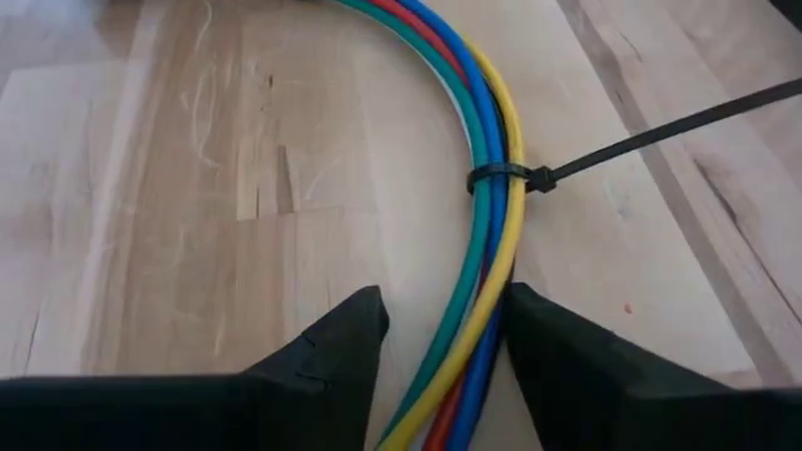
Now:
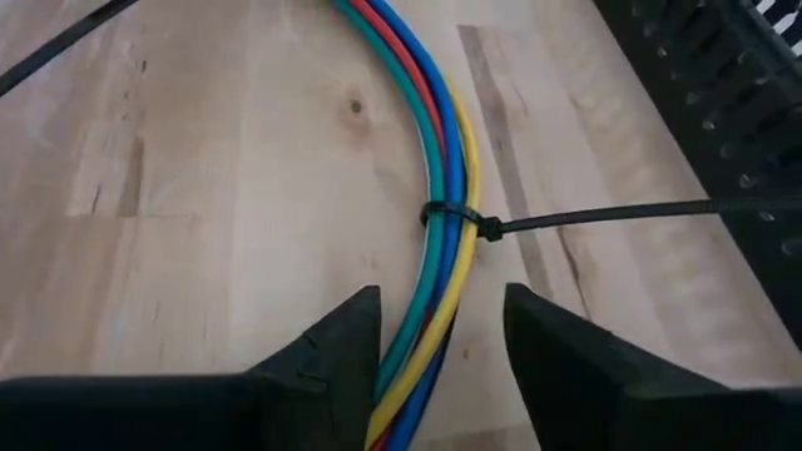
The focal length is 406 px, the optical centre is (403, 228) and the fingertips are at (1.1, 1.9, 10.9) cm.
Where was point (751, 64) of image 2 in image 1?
out of view
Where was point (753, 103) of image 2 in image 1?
out of view
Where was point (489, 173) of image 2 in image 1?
[610, 127]
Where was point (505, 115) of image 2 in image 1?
[618, 66]
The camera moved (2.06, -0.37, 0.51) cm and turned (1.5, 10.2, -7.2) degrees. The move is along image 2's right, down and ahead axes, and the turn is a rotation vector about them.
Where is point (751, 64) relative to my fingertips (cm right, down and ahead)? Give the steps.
Match in image 1: out of view, so can't triangulate
Depth by eye ~ 15.4 cm
Right of the camera ~ 13.4 cm
Down from the camera ~ -6.3 cm
From the fingertips = (right, down, depth) - fingertips = (13.4, -6.3, 15.4) - (1.1, 1.9, 10.9) = (12.3, -8.2, 4.5) cm
Between the fingers? no
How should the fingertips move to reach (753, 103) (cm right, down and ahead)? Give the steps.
Match in image 1: out of view, so can't triangulate
Depth by eye ~ 15.5 cm
Right of the camera ~ 13.6 cm
Down from the camera ~ -4.9 cm
From the fingertips = (right, down, depth) - fingertips = (13.6, -4.9, 15.5) - (1.1, 1.9, 10.9) = (12.5, -6.8, 4.6) cm
Between the fingers? no
